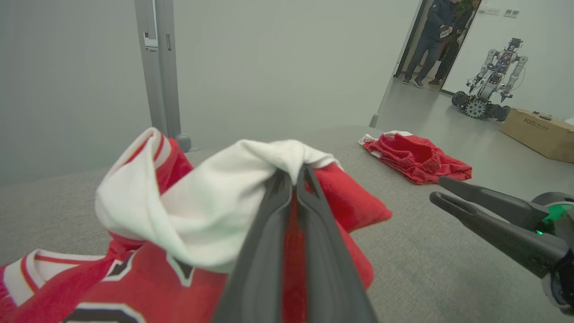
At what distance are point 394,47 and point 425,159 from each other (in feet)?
2.62

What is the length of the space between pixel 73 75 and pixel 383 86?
3.638 feet

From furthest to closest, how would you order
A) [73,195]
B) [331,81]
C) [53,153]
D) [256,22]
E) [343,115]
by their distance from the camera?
1. [343,115]
2. [331,81]
3. [256,22]
4. [53,153]
5. [73,195]

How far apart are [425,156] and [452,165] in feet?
0.18

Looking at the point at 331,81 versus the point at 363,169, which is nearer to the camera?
the point at 363,169

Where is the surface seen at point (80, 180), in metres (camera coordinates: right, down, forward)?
(-0.257, 0.032, 0.262)

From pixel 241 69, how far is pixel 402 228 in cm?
56.1

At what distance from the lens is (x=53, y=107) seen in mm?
420

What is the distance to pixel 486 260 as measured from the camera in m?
0.26

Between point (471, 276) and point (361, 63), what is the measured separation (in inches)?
32.75

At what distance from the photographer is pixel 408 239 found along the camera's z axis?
26.3 centimetres

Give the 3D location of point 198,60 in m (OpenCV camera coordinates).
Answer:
(-0.225, -0.241, 0.552)

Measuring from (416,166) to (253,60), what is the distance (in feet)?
1.67

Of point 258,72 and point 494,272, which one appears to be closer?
point 494,272

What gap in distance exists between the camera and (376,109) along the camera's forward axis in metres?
1.10

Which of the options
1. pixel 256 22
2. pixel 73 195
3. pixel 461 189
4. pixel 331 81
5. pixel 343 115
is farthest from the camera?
pixel 343 115

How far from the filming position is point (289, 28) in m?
0.64

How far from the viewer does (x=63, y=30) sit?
375mm

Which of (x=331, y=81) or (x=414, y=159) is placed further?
(x=331, y=81)

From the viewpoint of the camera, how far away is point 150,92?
51.9 centimetres

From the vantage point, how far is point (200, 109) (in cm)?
62.1

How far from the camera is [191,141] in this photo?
2.151ft

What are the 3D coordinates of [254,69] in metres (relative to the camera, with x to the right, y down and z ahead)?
(-0.094, -0.254, 0.649)
